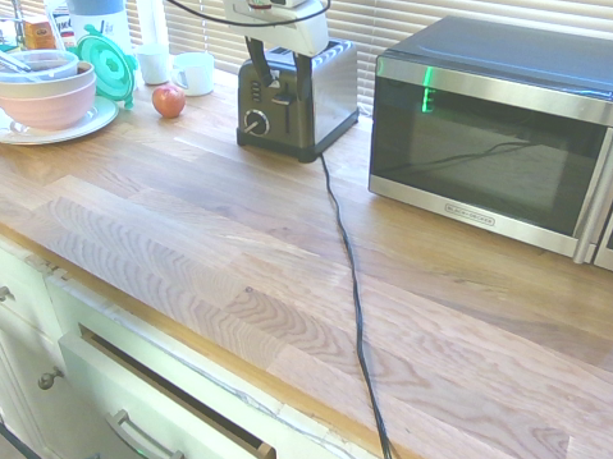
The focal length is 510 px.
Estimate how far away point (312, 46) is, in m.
0.724
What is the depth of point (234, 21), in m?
0.823
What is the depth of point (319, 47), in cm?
72.7
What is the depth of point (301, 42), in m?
0.739
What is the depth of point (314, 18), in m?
0.705
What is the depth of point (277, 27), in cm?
75.8
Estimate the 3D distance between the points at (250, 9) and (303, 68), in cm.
12.3
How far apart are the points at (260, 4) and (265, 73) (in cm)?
14.8
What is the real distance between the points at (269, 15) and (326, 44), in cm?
10.0
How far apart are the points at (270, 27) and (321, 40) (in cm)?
9.3
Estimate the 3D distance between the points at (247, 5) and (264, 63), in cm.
10.3
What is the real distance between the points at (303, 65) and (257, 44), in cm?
10.3
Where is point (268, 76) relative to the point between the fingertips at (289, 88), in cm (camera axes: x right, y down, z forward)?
-3.8, -2.3, 0.8
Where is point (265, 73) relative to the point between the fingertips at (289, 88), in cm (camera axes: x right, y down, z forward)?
-4.1, -2.7, 0.3
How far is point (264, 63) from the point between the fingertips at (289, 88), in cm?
6.0
